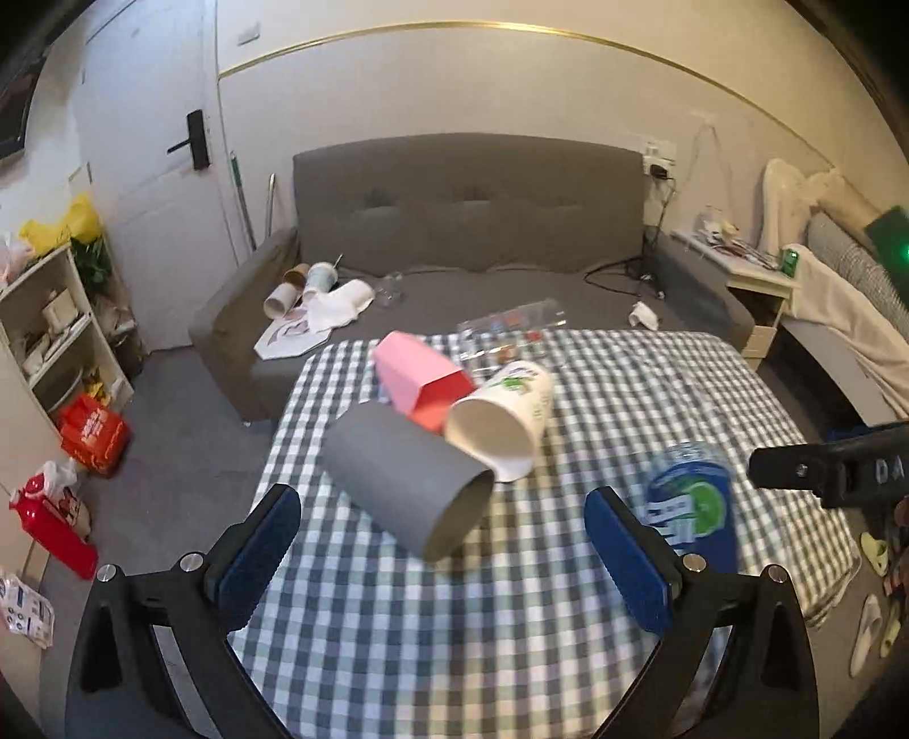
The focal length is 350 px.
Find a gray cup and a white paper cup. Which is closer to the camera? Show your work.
Gray cup: at (421, 488), depth: about 18.1 cm
White paper cup: at (497, 424), depth: about 23.8 cm
Comparison: 18.1 < 23.8
Answer: gray cup
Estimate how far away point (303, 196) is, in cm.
94.9
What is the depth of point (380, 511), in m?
0.19
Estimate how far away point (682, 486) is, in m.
0.17
